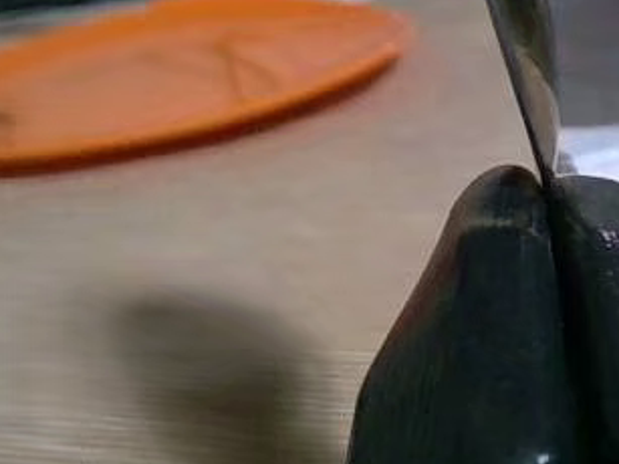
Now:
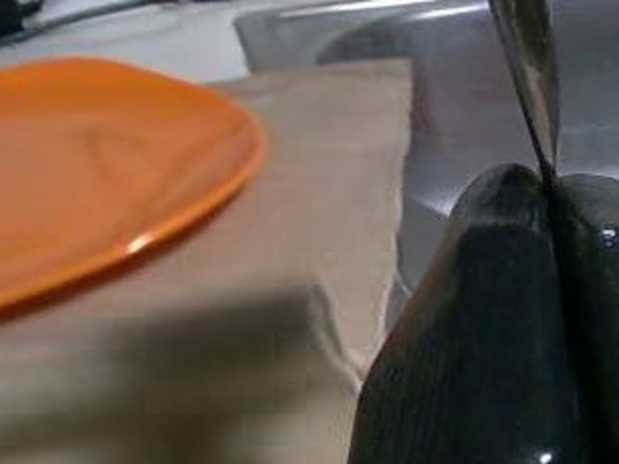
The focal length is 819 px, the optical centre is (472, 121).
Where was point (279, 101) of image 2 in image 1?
[412, 10]
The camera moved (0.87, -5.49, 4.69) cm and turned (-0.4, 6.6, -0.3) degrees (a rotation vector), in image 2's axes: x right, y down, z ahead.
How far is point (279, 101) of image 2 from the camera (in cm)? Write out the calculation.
Same point in image 1: (412, 10)
Lens distortion: small
Without the rotation = (412, 10) rotated by (0.4, -6.6, 0.3) degrees = (316, 2)
Parallax in y = 2 - 101 = -99 px
Pixels from centre = 2 - 121 = -119 px
Depth = (focal length * move down - pixels from centre * move ahead) / parallax = (819 * (-5.49) - (-119) * 4.69) / (-99) = (-4496.31 - (-558.11)) / (-99) = -3938.2 / (-99) = 39.8 cm
